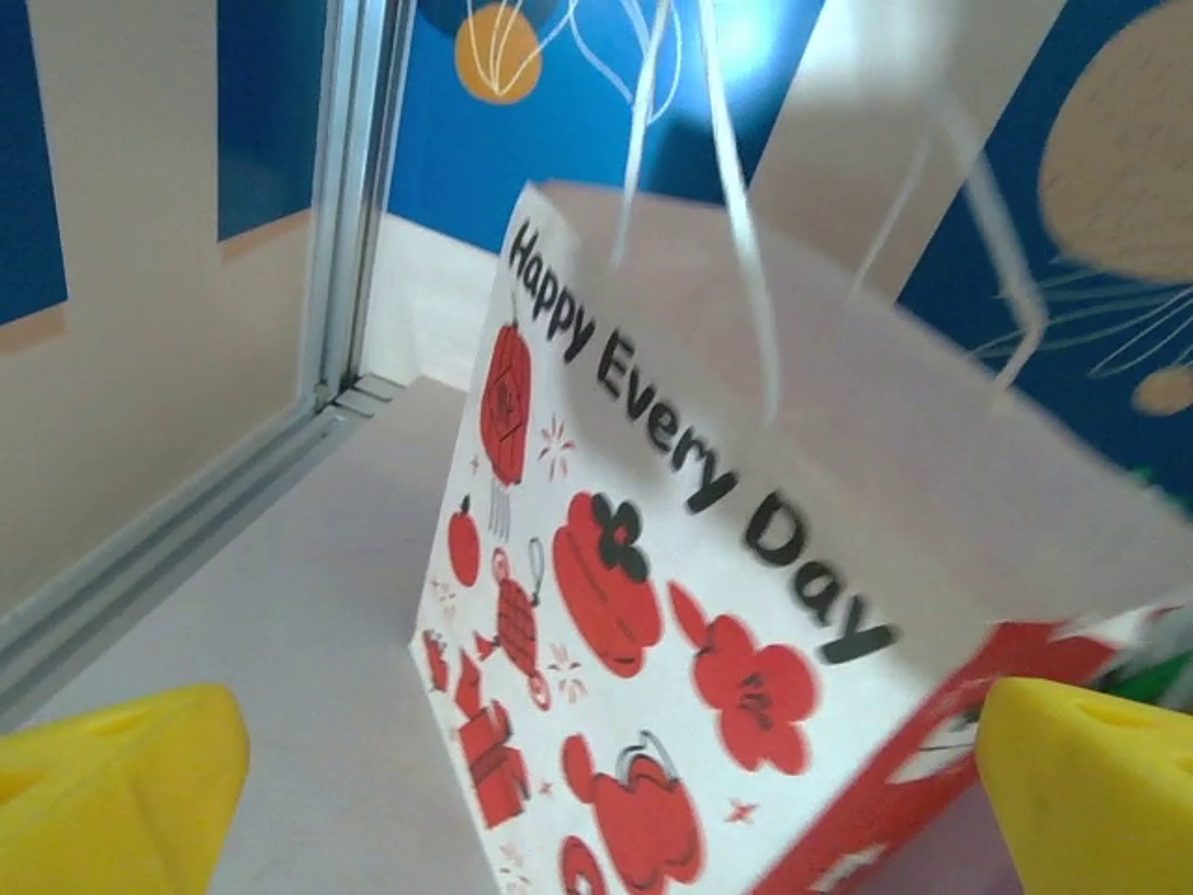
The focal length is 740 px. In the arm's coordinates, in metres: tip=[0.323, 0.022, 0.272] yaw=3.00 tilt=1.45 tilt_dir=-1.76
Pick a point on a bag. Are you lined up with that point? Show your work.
Bag: pixel (718, 633)
Going straight down, the gripper lands at: (609, 719)
Offset right in the image ~ 0.047 m
Offset up in the image ~ 0.072 m
Image right, in the arm's axes = (cos(yaw), sin(yaw)) = (cos(3.00), sin(3.00)) = (-0.990, 0.141)
Image up, in the arm's axes = (-sin(yaw), cos(yaw)) = (-0.141, -0.990)
Move = offset right * image right + offset up * image up = 0.047 * (-0.990, 0.141) + 0.072 * (-0.141, -0.990) = (-0.057, -0.065) m
Goal = tip + move = (0.323, 0.022) + (-0.057, -0.065) = (0.266, -0.043) m
Distance to move = sqrt((-0.057)**2 + (-0.065)**2) = 0.086 m
Lined up (within 0.02 m)? 0.086 >= 0.02, so no
